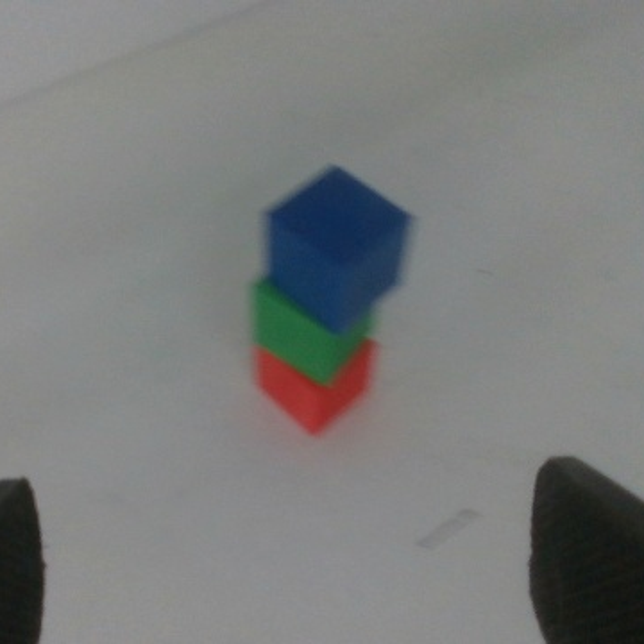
Measured sideways from the fingers, the position of the small deep-blue plastic cube near (x=337, y=226) is 29 millimetres to the right.
To be level with the green cube near (x=294, y=337), the gripper must still advance 301 millimetres.
The forward offset of the small deep-blue plastic cube near (x=337, y=226) from the gripper's fingertips along the tool axis is 273 millimetres.
